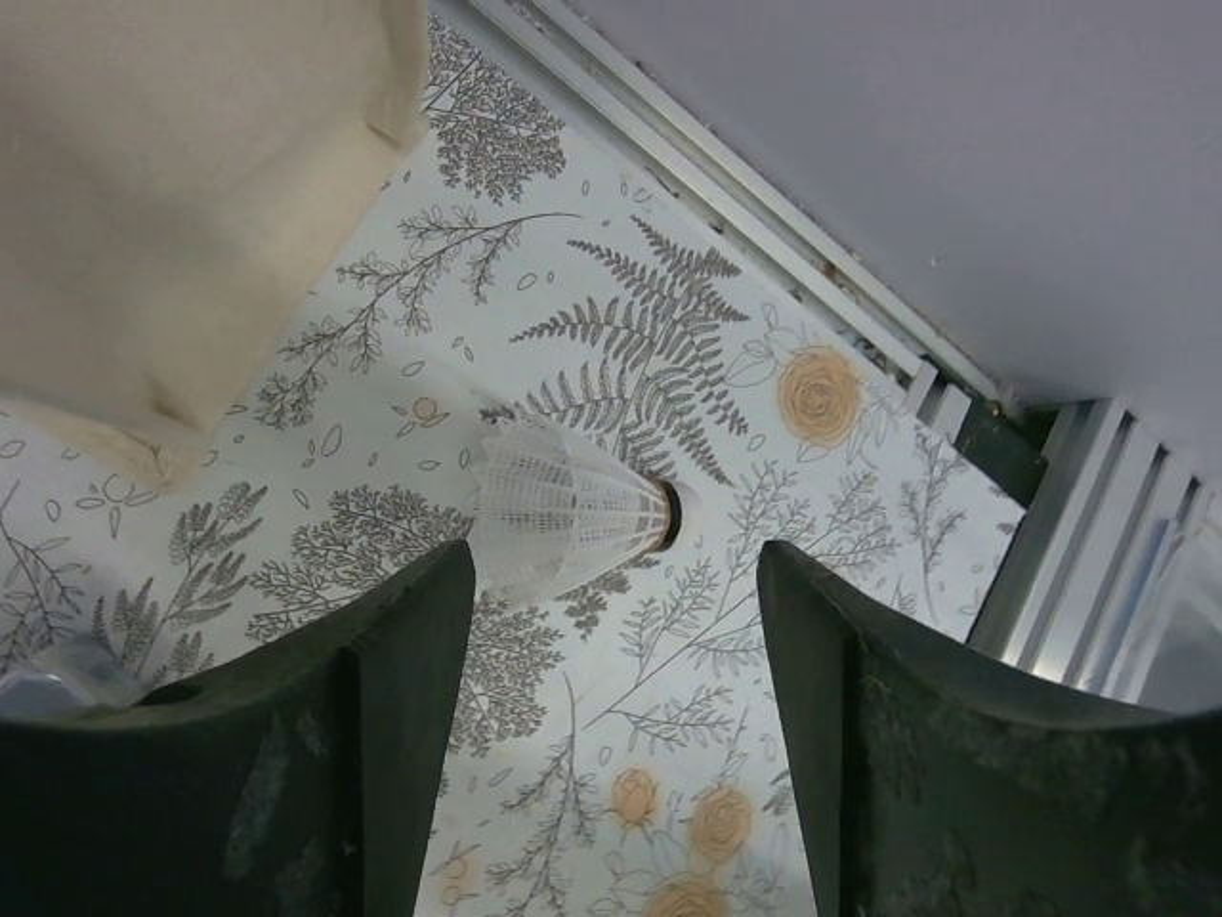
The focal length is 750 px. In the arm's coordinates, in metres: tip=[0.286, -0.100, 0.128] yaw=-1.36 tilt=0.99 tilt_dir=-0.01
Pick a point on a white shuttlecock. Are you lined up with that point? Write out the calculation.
White shuttlecock: at (566, 514)
Spot straight below the gripper: (506, 548)
Offset right in the picture ≈ 0.007 m
Offset up in the picture ≈ 0.011 m
Picture right, in the arm's axes = (cos(yaw), sin(yaw)) = (cos(-1.36), sin(-1.36)) = (0.209, -0.978)
Picture up, in the arm's axes = (-sin(yaw), cos(yaw)) = (0.978, 0.209)
Move = offset right · picture right + offset up · picture up = 0.007 · (0.209, -0.978) + 0.011 · (0.978, 0.209) = (0.012, -0.005) m
Target = tip + move = (0.286, -0.100) + (0.012, -0.005) = (0.298, -0.105) m
Distance to move = √(0.012² + (-0.005)²) = 0.013 m
Lined up (within 0.02 m)? 0.013 < 0.02, so yes
